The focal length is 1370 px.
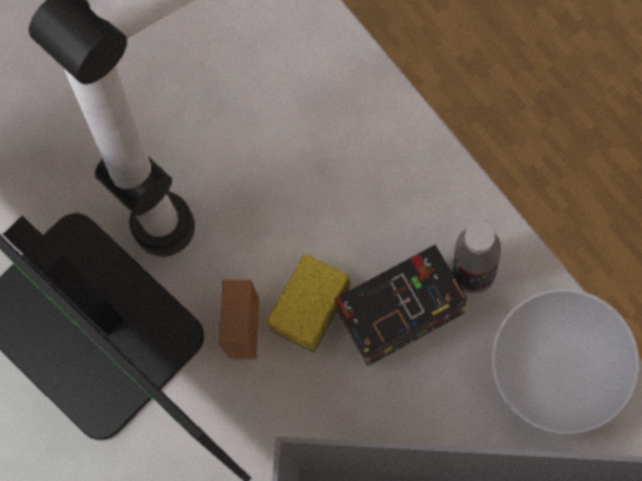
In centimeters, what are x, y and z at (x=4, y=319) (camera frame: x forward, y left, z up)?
(152.2, 34.4, -8.6)

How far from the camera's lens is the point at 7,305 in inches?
60.07

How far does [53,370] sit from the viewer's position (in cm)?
150.2

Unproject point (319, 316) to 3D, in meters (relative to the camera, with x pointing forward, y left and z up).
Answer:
(1.468, 0.001, -0.081)

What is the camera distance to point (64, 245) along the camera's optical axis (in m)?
1.54

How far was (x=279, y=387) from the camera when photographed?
1.49 m

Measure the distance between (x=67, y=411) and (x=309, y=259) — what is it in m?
0.30

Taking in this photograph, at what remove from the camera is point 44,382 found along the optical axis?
1499 mm

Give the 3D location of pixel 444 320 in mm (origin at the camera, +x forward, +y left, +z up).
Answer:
(1477, -134, -87)

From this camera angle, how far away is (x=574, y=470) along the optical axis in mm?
1316

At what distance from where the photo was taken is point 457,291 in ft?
4.68

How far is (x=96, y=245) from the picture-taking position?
5.045 feet

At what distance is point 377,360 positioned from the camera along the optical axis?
58.57 inches

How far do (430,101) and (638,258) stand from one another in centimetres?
44.5
